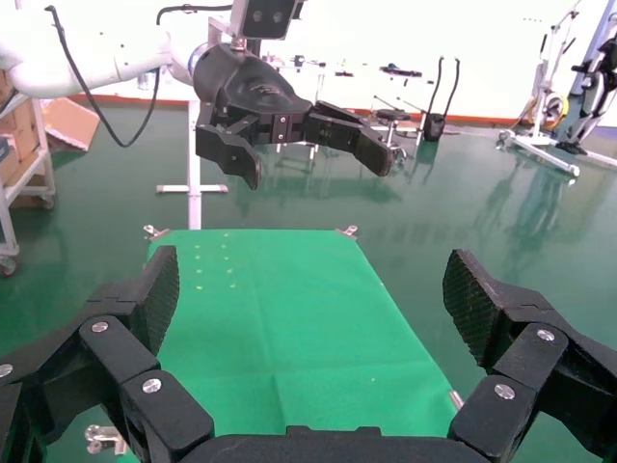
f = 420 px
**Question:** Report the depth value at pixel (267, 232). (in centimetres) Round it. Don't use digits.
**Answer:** One hundred thirty-two centimetres

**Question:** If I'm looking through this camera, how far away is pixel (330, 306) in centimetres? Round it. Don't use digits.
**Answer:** One hundred two centimetres

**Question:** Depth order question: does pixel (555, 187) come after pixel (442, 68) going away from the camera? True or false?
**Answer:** False

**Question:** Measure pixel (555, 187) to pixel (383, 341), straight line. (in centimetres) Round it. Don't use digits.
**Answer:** Three hundred sixty-five centimetres

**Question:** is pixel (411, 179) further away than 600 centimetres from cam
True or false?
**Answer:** False

